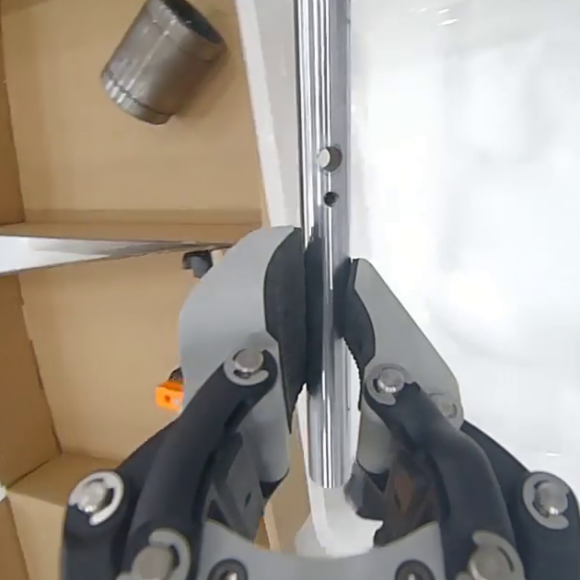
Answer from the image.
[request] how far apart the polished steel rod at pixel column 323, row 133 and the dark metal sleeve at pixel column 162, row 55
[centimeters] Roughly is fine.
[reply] They're about 20 cm apart.
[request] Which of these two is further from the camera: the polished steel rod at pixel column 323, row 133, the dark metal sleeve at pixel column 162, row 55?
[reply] The dark metal sleeve is further.
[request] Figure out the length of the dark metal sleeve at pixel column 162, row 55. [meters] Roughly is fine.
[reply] I'd put the dark metal sleeve at pixel column 162, row 55 at 0.08 m.
